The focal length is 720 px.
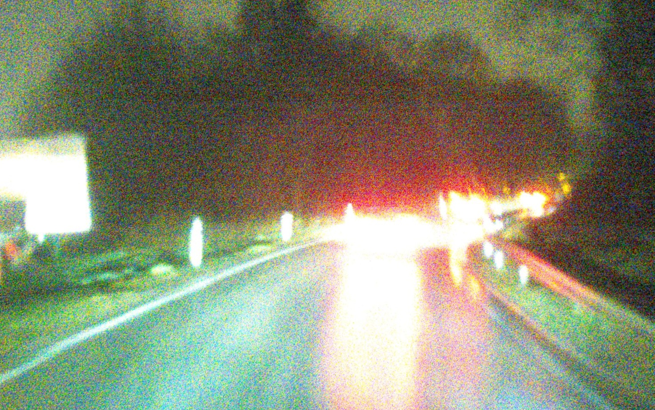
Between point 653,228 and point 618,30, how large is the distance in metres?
4.37

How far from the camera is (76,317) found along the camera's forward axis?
9.74 metres

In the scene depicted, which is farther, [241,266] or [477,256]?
[477,256]

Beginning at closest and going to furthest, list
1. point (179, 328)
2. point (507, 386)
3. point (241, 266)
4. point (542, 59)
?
point (507, 386) < point (179, 328) < point (241, 266) < point (542, 59)

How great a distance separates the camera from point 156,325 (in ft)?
30.2

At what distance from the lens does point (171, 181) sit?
34530 millimetres

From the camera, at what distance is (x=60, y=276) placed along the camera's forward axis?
20.7m

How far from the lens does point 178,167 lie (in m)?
37.7

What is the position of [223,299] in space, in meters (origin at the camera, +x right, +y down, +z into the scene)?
(-1.72, 1.49, 11.82)

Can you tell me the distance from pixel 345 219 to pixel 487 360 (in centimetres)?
3710

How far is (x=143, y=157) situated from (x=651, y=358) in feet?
119

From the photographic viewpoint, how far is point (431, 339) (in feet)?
28.7

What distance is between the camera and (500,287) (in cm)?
1387

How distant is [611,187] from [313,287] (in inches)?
678

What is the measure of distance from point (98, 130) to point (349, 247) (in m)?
10.1

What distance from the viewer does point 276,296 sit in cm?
1236

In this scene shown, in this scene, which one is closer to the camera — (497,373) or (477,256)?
(497,373)

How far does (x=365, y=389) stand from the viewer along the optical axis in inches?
246

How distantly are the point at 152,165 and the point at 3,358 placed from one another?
35173mm

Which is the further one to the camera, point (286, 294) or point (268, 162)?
point (268, 162)

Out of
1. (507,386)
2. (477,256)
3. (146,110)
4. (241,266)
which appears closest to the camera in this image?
(507,386)

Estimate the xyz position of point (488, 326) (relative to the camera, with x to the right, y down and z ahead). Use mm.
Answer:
(2201, 1583, 9815)

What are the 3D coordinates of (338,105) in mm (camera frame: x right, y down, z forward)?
(580, -5090, 38677)
